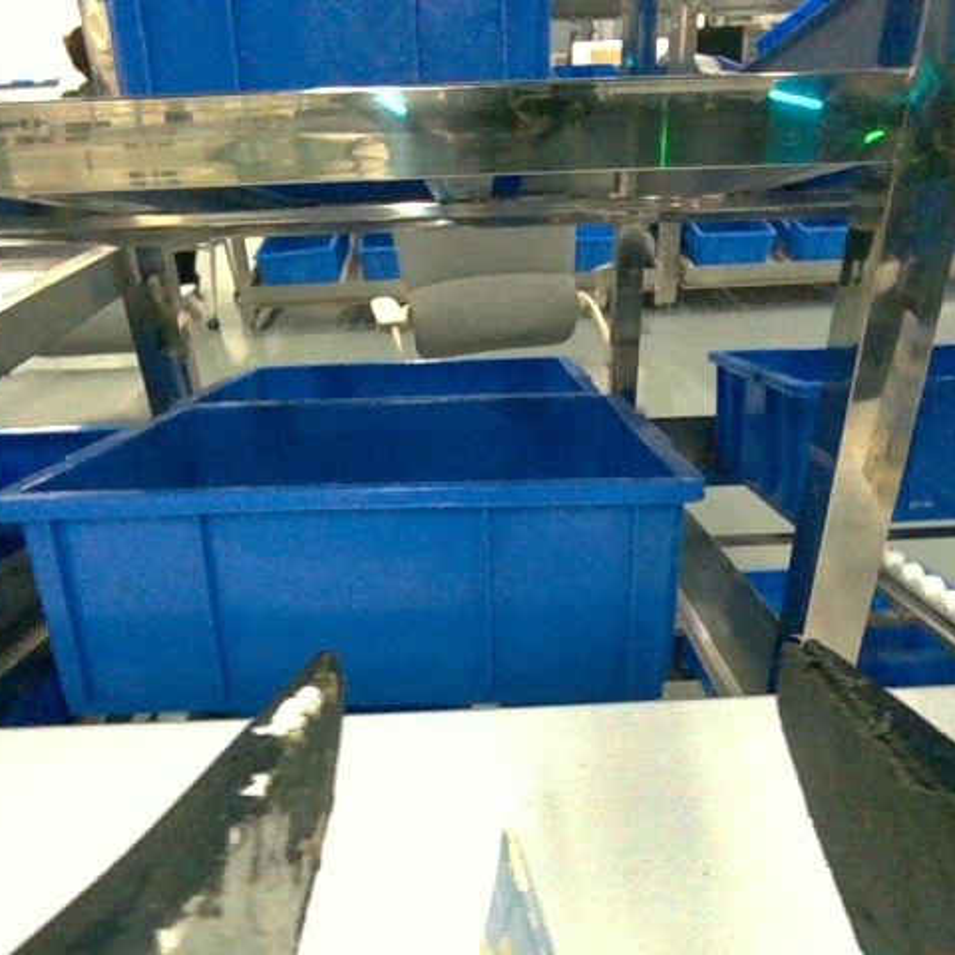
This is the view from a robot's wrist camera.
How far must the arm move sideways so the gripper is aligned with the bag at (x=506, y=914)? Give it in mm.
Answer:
left 6 millimetres
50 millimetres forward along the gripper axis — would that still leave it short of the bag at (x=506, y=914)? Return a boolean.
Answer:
true
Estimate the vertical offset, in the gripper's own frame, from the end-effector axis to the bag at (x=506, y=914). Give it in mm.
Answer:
down 163 millimetres
